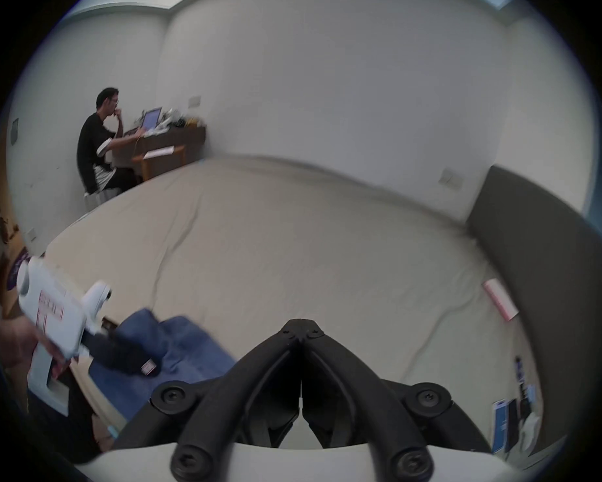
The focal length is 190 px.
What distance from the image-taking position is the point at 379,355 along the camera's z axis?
0.296 m

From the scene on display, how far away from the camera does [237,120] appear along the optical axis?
4.037ft

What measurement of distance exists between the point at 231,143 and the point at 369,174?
1144mm

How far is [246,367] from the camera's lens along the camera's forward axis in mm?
62

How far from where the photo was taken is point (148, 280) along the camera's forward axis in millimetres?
340

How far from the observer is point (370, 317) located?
1.208ft

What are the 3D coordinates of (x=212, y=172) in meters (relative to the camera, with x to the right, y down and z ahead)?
(-0.521, -0.401, 0.964)

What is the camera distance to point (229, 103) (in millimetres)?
1167

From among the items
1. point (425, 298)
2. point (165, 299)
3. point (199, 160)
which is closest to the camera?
point (165, 299)

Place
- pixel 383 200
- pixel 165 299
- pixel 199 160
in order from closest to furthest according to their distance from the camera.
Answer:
pixel 165 299, pixel 383 200, pixel 199 160

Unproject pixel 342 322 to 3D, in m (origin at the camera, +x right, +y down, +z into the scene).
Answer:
(0.085, 0.169, 0.351)

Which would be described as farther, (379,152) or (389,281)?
(379,152)

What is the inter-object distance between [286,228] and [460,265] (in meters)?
0.725

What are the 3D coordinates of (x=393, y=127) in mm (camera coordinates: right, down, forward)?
(580, -724, 934)

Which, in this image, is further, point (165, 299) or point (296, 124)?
point (296, 124)

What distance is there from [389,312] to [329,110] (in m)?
1.205

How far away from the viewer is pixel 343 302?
395mm

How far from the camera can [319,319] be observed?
351 mm

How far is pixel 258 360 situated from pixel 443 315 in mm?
532

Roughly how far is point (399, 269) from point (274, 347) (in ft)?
1.747

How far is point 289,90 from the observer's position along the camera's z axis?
1.005m

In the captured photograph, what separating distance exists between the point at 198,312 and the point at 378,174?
49.17 inches

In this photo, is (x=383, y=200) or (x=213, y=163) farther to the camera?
(x=213, y=163)
